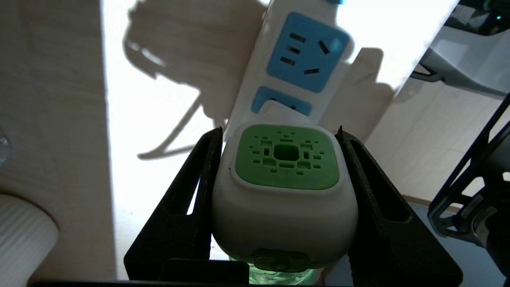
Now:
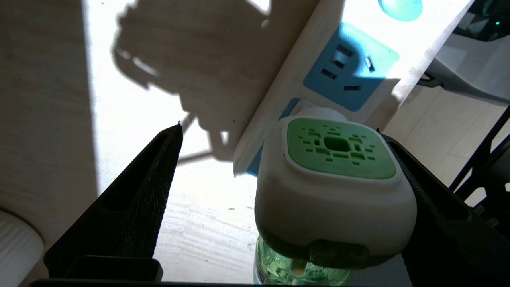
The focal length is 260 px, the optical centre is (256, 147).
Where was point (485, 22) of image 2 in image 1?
[485, 17]
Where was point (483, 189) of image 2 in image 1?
[481, 178]
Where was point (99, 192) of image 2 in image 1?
[111, 180]
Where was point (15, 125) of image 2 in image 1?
[34, 115]
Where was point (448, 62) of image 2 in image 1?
[449, 56]
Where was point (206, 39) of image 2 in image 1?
[212, 31]
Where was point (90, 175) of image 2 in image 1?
[102, 163]
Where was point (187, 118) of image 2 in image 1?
[191, 106]
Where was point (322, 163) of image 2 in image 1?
moved
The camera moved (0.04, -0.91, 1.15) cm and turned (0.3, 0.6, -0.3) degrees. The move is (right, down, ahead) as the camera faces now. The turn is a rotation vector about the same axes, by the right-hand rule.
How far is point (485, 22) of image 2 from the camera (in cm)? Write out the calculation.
Same point in image 1: (485, 17)
Lens distortion: small
Without the rotation = (485, 17) rotated by (-0.3, -0.6, 0.3) degrees = (480, 21)
Disparity in x = 480 - 485 = -5 px, too small to triangulate
Depth ≈ 61.1 cm
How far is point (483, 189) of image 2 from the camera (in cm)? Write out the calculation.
Same point in image 1: (481, 178)
Lens distortion: small
Without the rotation = (481, 178) rotated by (-0.3, -0.6, 0.3) degrees = (476, 180)
Disparity in y = 180 - 189 = -9 px, too small to triangulate
Depth ≈ 34.4 cm
